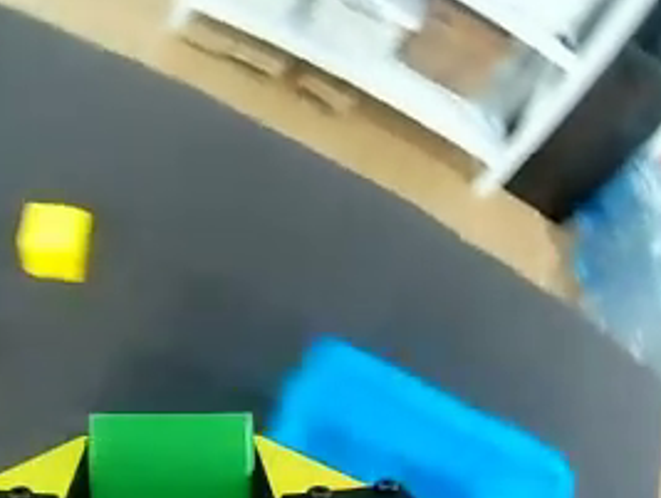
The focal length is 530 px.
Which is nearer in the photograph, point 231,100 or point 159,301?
point 159,301

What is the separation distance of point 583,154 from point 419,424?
1.53 meters

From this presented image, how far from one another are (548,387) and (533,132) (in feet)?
4.08

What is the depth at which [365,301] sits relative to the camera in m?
0.34

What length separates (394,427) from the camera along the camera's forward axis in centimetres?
26.3

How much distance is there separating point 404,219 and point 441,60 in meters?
1.27

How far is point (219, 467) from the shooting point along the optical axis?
106 millimetres

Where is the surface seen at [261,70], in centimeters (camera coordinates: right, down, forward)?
(-19.6, -55.2, 154.9)

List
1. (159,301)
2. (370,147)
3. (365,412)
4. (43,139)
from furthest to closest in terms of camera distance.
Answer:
1. (370,147)
2. (43,139)
3. (159,301)
4. (365,412)

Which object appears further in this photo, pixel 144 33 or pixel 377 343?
pixel 144 33

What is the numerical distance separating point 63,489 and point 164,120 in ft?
1.03

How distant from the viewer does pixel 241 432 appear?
110mm

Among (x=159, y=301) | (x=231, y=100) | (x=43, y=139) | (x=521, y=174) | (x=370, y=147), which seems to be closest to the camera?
(x=159, y=301)

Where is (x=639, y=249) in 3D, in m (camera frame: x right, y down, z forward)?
(0.934, -0.003, 1.358)

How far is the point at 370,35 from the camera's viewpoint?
1382mm

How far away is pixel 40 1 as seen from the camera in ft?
4.60

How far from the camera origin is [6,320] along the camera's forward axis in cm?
24.4

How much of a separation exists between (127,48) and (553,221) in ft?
4.99

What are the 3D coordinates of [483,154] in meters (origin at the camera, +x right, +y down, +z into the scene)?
(0.481, -0.281, 1.546)

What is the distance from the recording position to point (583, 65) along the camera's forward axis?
1.23 m

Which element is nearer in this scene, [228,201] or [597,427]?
[228,201]

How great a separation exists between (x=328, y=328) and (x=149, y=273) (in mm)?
113

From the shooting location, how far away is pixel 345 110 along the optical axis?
1597 millimetres
